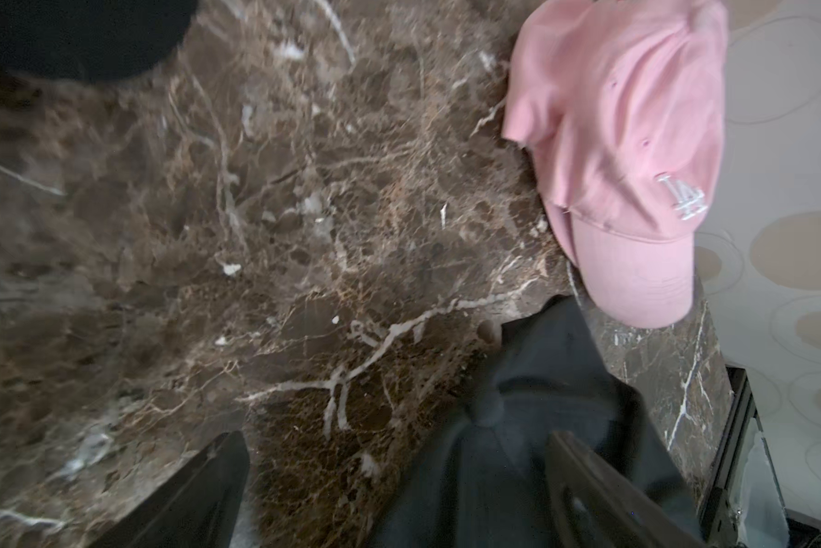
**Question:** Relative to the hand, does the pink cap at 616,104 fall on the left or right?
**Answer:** right

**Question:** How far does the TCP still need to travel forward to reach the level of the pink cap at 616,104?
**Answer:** ~6.7 inches

